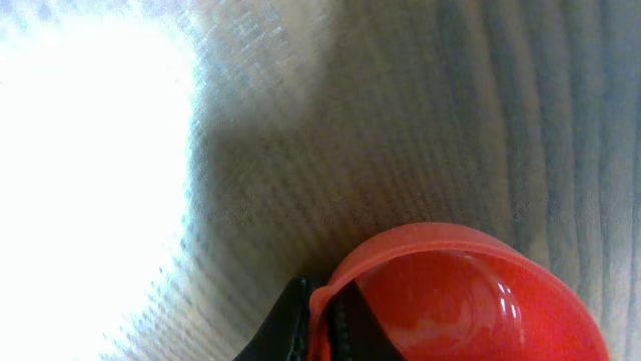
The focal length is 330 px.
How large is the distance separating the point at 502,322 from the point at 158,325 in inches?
4.19

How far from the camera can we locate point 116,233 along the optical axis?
82 millimetres

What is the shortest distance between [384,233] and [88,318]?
88 millimetres

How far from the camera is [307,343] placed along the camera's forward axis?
0.243ft

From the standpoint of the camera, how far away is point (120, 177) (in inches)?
3.02

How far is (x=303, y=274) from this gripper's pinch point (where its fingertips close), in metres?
0.008

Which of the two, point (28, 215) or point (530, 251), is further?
point (530, 251)

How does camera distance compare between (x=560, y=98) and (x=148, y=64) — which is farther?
(x=560, y=98)

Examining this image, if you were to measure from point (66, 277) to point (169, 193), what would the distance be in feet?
0.121

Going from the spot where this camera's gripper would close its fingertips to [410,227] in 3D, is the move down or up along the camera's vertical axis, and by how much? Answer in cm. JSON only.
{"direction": "up", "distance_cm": 2.0}

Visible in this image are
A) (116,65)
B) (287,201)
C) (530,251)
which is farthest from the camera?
(530,251)

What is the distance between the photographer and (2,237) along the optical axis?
0.253 feet

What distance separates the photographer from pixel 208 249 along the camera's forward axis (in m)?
0.089

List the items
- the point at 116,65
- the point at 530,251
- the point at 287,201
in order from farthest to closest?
the point at 530,251 → the point at 287,201 → the point at 116,65

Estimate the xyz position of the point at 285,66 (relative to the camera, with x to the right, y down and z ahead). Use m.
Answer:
(-0.008, -0.026, 0.074)

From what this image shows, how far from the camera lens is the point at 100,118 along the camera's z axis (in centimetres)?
7.1

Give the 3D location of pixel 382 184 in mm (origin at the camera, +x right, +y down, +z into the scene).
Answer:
(17, 1, 92)

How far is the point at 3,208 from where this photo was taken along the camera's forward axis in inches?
2.93

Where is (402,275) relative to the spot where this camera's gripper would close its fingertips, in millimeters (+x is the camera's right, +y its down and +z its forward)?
(24, -6, 2)

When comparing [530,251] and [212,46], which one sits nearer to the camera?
[212,46]

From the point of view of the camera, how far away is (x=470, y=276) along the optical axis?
0.322 feet

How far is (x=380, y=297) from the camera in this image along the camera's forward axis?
9.8cm

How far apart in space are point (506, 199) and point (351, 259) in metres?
0.054

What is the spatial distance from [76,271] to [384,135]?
8.8 cm

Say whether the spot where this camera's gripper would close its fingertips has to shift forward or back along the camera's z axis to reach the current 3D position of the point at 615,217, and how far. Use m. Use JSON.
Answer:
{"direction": "forward", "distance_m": 0.021}

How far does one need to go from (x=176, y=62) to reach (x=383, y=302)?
85mm

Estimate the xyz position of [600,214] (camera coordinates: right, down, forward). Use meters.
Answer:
(0.099, 0.012, 0.114)
